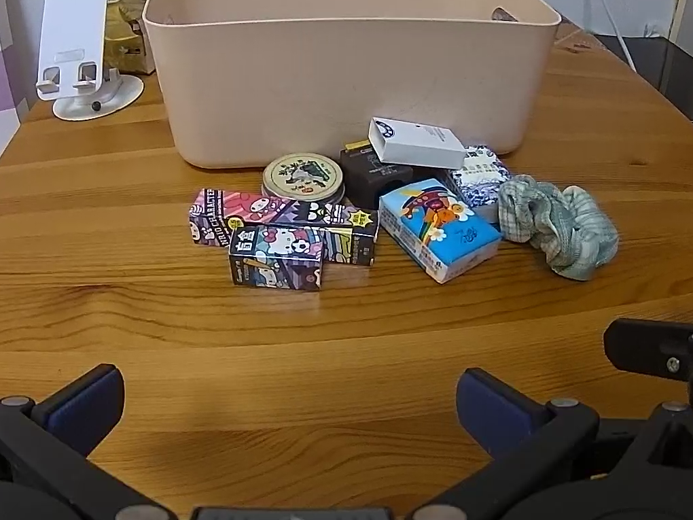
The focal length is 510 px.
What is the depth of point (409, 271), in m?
0.29
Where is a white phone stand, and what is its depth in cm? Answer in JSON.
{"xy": [78, 44], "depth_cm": 40.1}
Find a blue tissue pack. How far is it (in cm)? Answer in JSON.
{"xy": [438, 224], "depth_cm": 28.9}
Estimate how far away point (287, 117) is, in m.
0.33
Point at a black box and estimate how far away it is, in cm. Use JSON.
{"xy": [370, 177], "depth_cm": 30.8}
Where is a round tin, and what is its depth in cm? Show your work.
Position in the image: (304, 177)
Opposite edges: (262, 177), (342, 177)
Span in pixels = 342 - 262 = 80 px
True span ≈ 5.1 cm
Depth = focal length * true span / span in pixels = 510 * 5.1 / 80 = 32.5 cm
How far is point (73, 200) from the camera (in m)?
0.35
